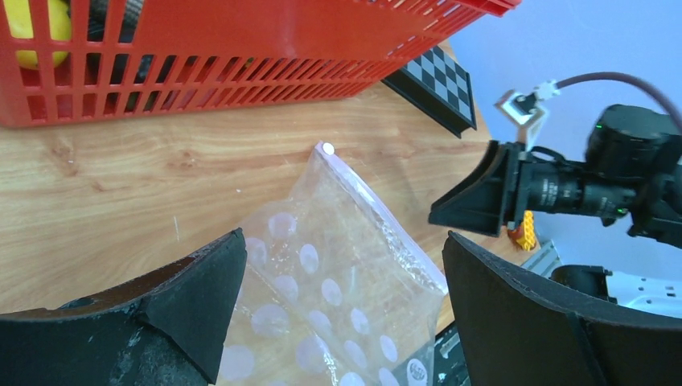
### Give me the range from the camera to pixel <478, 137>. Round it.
75 centimetres

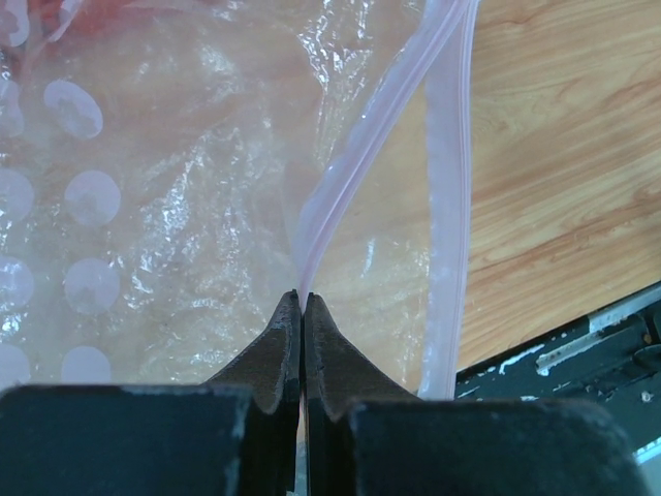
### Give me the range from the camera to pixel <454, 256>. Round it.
36 centimetres

